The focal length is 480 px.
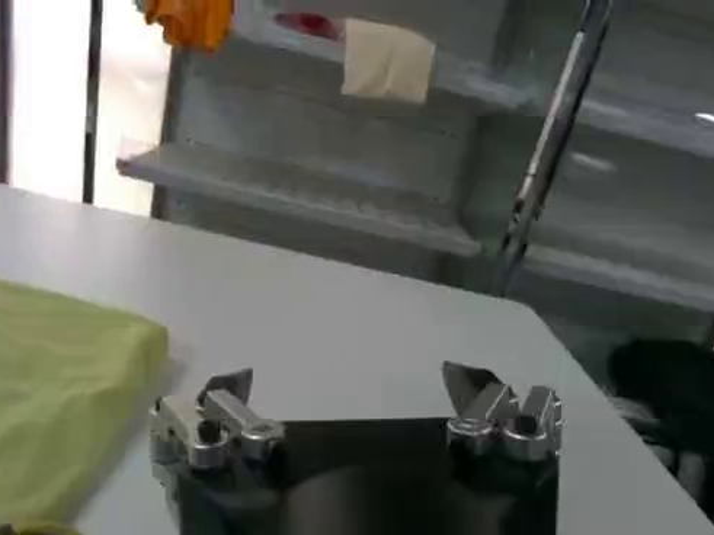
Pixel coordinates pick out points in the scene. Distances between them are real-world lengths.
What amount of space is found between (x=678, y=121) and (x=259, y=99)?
1.233m

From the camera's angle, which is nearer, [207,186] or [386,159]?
[207,186]

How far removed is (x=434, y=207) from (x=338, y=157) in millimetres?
333

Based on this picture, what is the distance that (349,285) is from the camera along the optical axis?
1.914 feet

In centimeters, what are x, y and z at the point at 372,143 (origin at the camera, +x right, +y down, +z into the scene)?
(4.7, -38.0, 148.6)

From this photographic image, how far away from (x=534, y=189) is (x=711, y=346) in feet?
3.804

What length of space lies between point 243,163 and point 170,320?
1043 millimetres

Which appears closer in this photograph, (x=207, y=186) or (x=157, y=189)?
(x=207, y=186)

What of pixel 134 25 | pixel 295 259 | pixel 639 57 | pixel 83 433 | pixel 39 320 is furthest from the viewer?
pixel 134 25

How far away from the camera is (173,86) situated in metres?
1.427

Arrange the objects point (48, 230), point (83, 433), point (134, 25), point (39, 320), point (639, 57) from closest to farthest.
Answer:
1. point (83, 433)
2. point (39, 320)
3. point (48, 230)
4. point (639, 57)
5. point (134, 25)

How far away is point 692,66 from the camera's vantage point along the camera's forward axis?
1410 mm

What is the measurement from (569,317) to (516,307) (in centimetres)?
110.2

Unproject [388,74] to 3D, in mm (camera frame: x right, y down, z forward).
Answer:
(70, -427, 1078)

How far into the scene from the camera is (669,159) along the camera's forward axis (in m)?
1.488

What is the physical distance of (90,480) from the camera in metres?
0.244

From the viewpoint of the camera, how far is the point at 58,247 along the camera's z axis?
485mm

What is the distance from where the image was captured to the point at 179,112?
1.449 metres

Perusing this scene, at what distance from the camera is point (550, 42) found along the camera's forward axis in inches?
52.24

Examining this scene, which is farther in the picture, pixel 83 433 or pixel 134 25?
pixel 134 25

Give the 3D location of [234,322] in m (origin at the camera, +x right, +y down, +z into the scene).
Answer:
(-0.112, 0.050, 0.434)

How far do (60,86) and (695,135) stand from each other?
6.324ft

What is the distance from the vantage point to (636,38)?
1383mm
